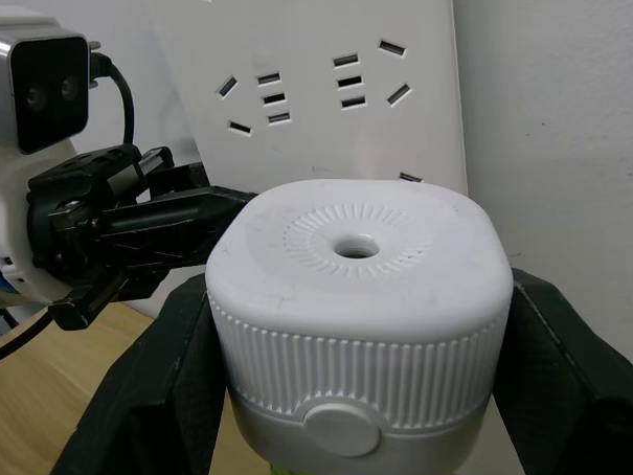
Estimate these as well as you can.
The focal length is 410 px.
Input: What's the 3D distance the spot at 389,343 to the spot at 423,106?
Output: 86 millimeters
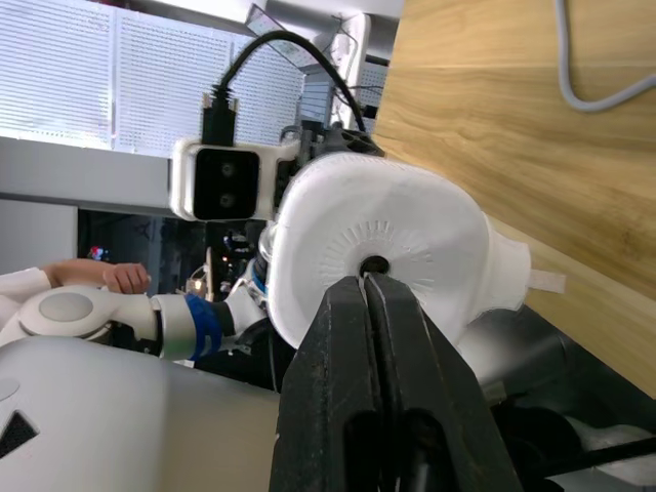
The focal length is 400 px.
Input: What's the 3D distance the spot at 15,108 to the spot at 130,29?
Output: 432 millimeters
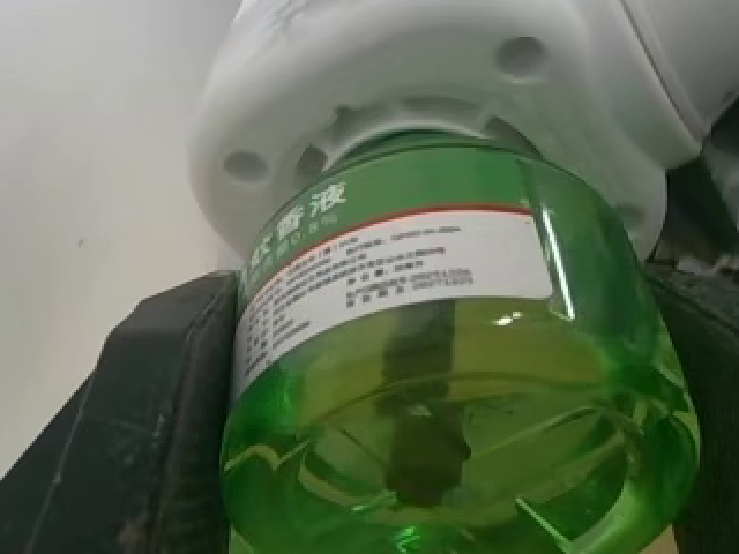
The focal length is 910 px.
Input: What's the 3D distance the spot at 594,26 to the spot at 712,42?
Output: 14 millimeters
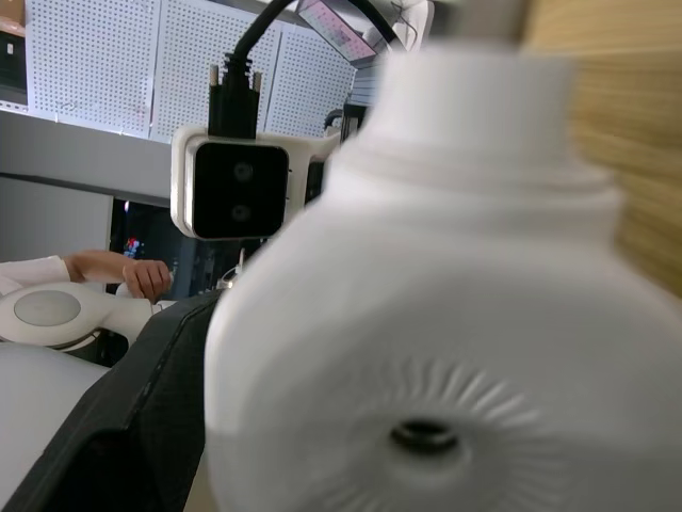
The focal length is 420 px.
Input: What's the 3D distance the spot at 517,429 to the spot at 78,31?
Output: 1474 millimeters
